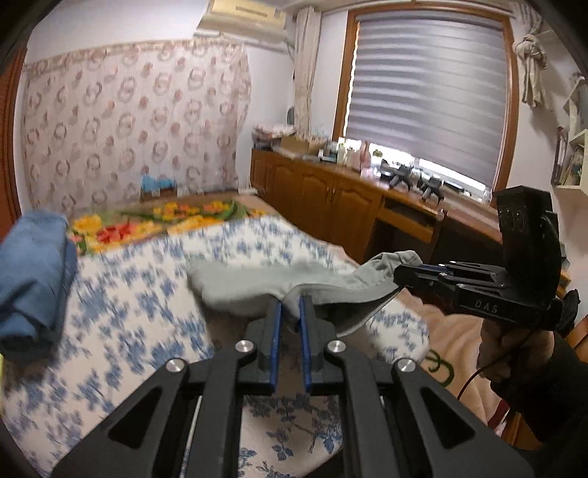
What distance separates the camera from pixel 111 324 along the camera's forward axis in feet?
0.732

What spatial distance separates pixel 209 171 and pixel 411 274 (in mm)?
2167

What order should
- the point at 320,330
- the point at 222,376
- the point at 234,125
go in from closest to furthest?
the point at 222,376, the point at 320,330, the point at 234,125

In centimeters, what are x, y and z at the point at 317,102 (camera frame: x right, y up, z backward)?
(24.6, 139.9, -191.2)

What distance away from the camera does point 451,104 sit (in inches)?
41.76

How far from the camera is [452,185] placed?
1.198 m

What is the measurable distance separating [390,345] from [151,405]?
310 mm

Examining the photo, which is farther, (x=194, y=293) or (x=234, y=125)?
(x=234, y=125)

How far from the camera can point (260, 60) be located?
1.729 m

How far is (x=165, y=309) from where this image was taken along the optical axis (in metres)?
0.277

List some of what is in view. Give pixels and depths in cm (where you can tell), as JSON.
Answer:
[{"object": "slatted window blind", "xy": [430, 96]}, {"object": "patterned curtain", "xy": [132, 125], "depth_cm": 135.8}]

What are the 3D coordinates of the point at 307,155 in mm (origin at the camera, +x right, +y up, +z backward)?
(127, 737, -1772)

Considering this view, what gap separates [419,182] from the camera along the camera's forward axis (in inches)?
52.15

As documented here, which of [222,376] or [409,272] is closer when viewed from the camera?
[222,376]

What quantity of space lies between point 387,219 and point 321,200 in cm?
55.0

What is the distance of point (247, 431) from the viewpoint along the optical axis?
159 millimetres

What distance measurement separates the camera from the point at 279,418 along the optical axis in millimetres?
178

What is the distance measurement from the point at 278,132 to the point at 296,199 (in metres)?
0.685
